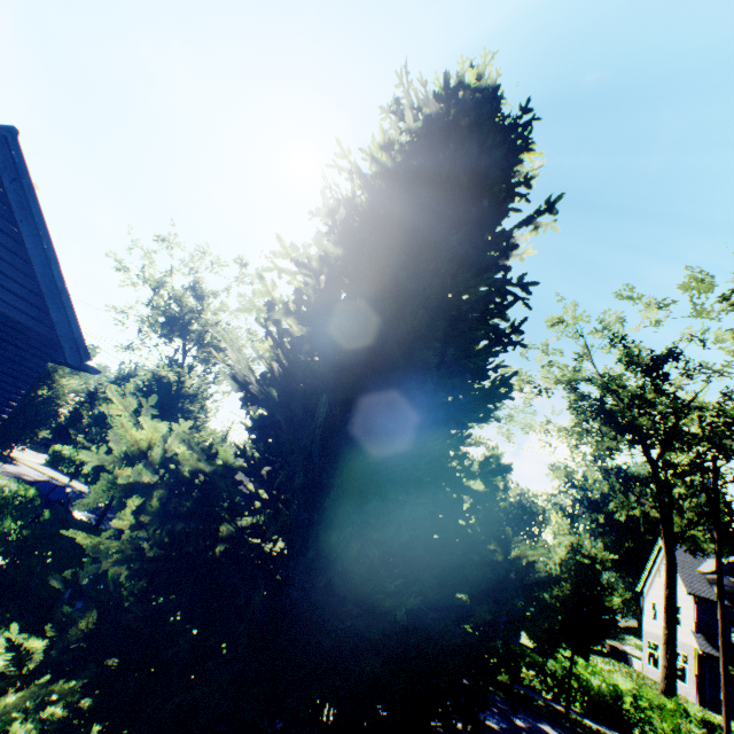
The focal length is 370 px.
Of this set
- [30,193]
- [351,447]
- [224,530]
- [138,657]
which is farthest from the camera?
[30,193]

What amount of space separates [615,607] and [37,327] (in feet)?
73.0

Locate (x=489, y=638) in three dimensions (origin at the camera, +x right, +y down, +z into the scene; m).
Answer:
(1.22, 2.71, 3.67)

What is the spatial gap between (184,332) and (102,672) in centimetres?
3214

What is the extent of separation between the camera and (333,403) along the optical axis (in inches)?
214

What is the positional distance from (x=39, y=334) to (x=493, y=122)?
34.0 ft

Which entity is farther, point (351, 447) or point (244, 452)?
point (244, 452)

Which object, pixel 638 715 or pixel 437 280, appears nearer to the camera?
pixel 437 280

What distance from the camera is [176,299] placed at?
33688mm

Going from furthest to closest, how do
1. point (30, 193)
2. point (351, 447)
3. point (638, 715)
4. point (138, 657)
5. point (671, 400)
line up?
point (671, 400), point (638, 715), point (30, 193), point (351, 447), point (138, 657)

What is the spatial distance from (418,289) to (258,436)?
3.53m

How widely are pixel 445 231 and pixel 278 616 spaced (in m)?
6.27

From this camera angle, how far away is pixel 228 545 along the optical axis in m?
4.54

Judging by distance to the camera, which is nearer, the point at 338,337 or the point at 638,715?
the point at 338,337

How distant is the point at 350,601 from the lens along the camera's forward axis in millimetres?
3303

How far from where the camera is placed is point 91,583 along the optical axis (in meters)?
7.75

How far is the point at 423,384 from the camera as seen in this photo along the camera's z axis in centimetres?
474

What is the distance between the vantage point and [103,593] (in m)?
7.57

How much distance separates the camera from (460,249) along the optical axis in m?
7.09

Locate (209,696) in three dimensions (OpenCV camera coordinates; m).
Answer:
(-1.29, 2.70, 3.01)

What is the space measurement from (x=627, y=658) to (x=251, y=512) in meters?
51.4

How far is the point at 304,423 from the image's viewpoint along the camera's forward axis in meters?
3.60

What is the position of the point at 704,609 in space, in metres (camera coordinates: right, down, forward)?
(25.34, 18.20, 27.53)
